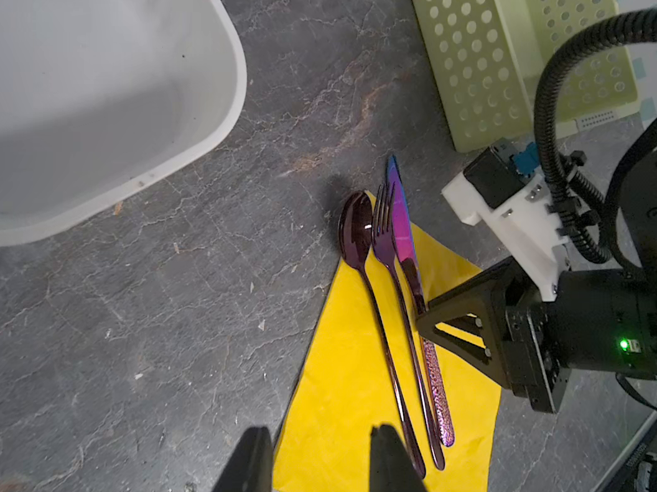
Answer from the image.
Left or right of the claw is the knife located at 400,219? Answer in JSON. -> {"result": "right"}
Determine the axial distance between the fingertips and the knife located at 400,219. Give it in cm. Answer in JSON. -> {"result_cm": 23.4}
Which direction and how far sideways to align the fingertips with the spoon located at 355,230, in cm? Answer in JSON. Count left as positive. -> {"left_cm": -2.9}
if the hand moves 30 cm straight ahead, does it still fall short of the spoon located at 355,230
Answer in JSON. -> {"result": false}
